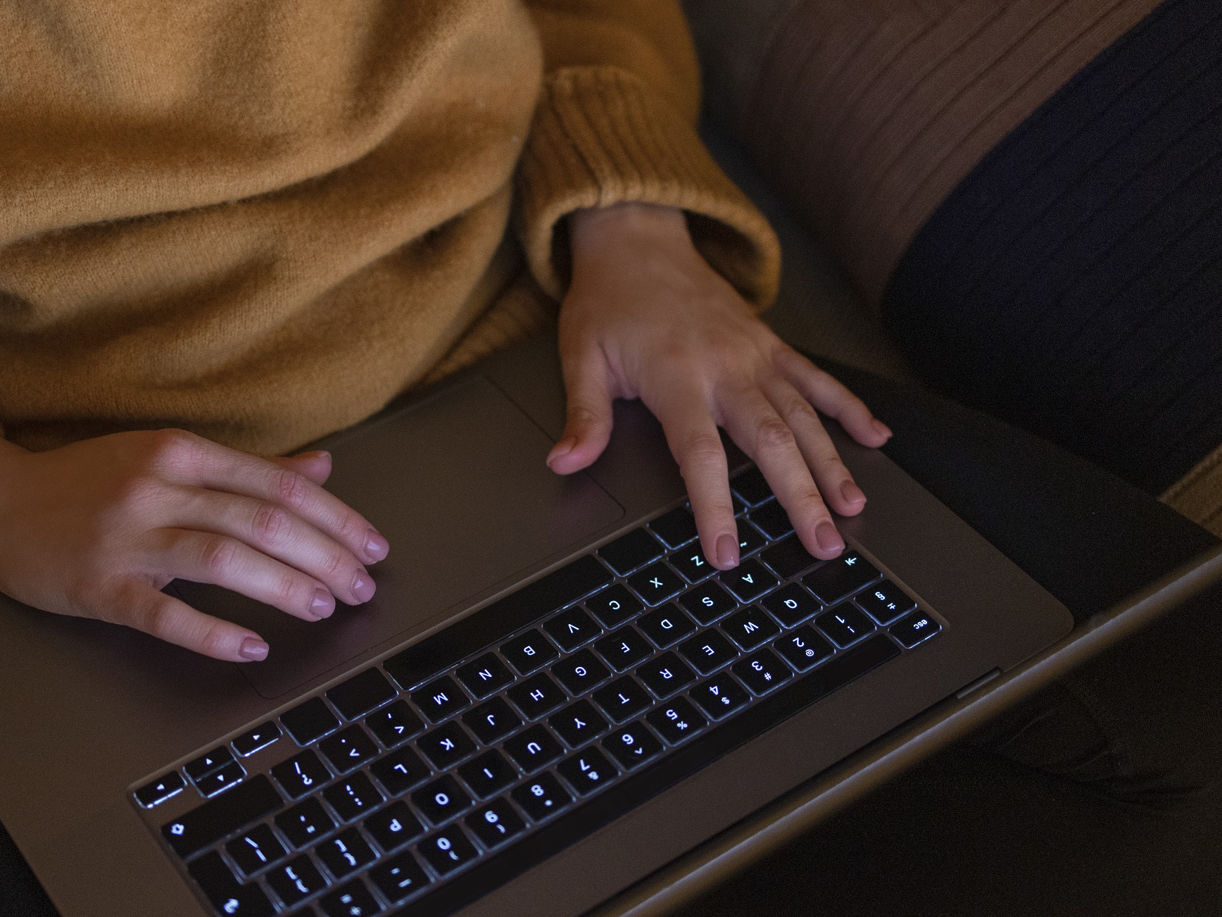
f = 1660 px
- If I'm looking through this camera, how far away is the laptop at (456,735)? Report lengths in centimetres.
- 56.7 centimetres
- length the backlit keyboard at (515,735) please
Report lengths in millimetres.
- 254 millimetres
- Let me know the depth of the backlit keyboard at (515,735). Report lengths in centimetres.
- 56.6 centimetres
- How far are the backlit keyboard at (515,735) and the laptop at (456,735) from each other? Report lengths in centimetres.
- 2.0 centimetres
